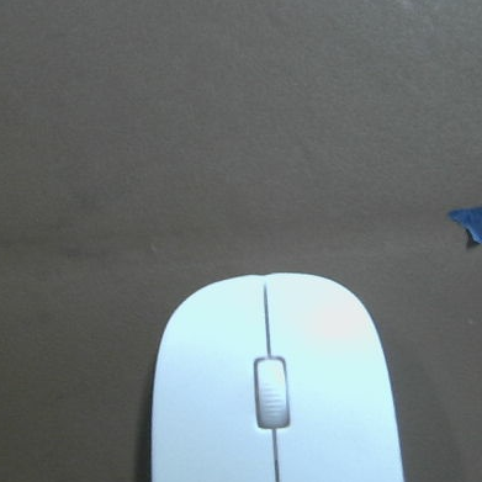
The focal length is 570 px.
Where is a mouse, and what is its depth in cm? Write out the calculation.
Pixel: (274, 400)
Edge pixels: (153, 381), (388, 381)
Size in the image = 388 − 153 = 235 px
Physical size ≈ 5.4 cm
Depth = focal length × physical size / size in the image = 570 × 5.4 / 235 = 13.1 cm
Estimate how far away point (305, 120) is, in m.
0.160
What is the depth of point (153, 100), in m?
0.161
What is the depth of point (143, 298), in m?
0.155
